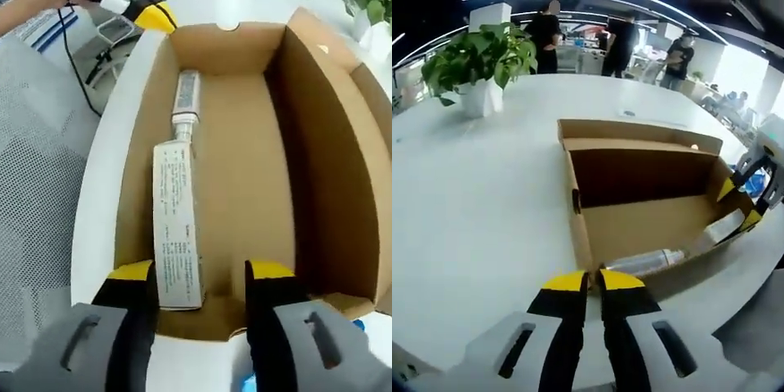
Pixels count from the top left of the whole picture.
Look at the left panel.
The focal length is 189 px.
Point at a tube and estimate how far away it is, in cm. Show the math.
Location: (187, 95)
Endpoints: (174, 105), (199, 106)
Span in pixels = √((199 - 174)² + (106 - 105)²) = 25 px
Actual span ≈ 2.7 cm
Distance = focal length · actual span / span in pixels = 189 · 2.7 / 25 = 20.4 cm
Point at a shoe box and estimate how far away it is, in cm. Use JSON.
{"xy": [270, 174], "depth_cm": 18.2}
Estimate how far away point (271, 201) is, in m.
0.172
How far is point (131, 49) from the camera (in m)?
1.613
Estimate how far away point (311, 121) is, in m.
0.151
